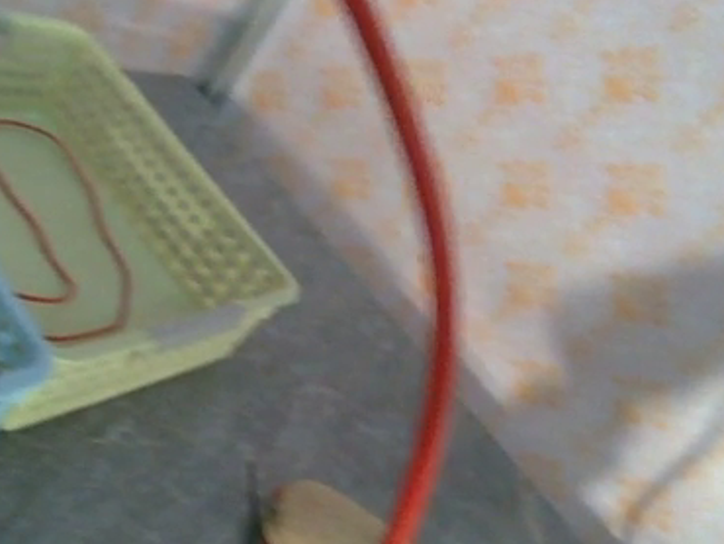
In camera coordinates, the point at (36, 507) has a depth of 37.9 centimetres.
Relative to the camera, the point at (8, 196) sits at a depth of 52.6 centimetres.
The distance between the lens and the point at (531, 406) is 76.6 centimetres.
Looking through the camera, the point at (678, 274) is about 68.6 centimetres away.
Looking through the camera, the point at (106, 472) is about 42.2 centimetres away.
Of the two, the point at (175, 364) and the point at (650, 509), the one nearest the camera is the point at (175, 364).
